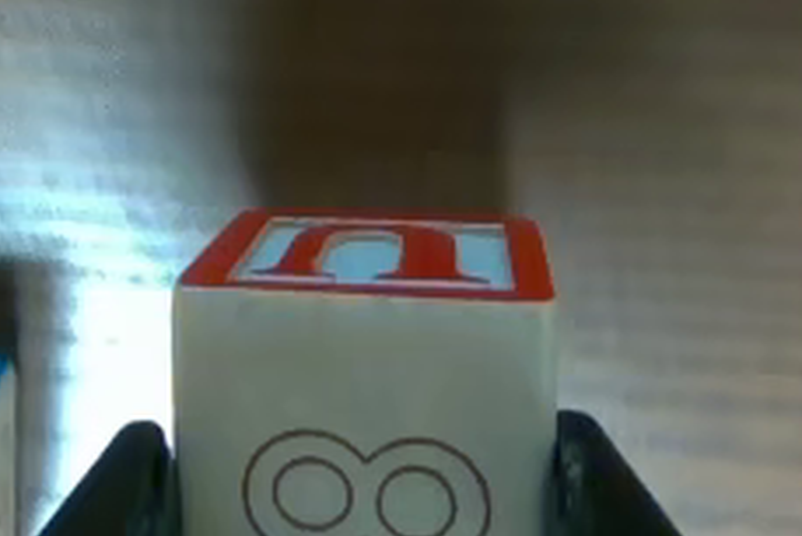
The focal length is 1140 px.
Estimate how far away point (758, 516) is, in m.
0.142
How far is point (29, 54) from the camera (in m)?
0.134
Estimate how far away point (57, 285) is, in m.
0.138
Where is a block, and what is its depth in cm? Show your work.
Location: (362, 324)
Endpoints: (176, 435), (550, 448)
Span in pixels = √((550 - 176)² + (448 - 435)²) = 374 px
Actual span ≈ 2.9 cm
Depth = focal length · actual span / span in pixels = 1140 · 2.9 / 374 = 8.8 cm
